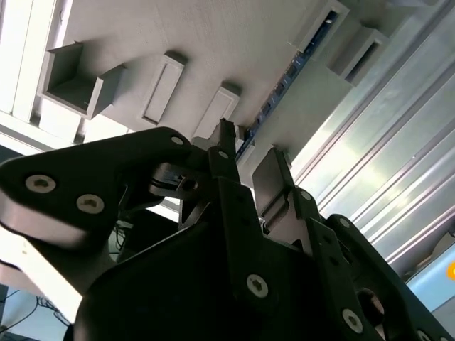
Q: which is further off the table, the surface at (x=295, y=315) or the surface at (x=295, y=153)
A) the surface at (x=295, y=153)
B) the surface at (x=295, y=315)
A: B) the surface at (x=295, y=315)
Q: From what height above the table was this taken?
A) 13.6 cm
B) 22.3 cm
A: B) 22.3 cm
